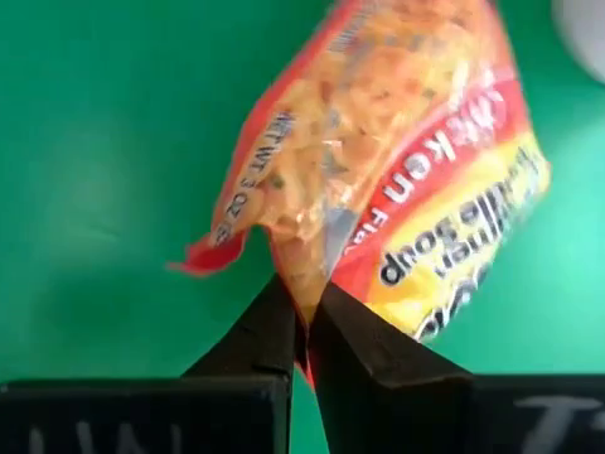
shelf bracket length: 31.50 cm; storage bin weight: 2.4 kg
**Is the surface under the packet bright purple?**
No, it's green.

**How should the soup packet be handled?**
Grip it gently by an edge, since the thin, flexible wrapper crumples easily.

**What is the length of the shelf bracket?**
31.50 cm

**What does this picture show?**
A dark gripper is pinching a crumpled red, orange and yellow noodle soup packet above a green surface, with part of a pale object in the top right corner.

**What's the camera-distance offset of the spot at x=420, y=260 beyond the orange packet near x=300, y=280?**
0.026 m

